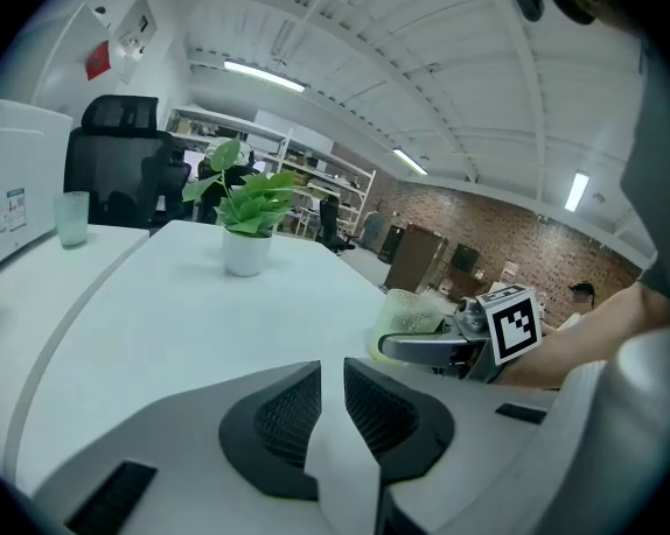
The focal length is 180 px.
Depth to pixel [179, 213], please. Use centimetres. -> It's 156.5 centimetres away.
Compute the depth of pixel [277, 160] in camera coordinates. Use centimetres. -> Close to 258.2 centimetres.
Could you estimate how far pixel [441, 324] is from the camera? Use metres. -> Approximately 0.211 metres.
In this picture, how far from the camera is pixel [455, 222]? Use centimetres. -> Roughly 365.5 centimetres.
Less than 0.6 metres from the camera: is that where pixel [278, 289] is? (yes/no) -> Yes
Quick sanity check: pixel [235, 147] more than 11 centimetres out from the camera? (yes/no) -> Yes
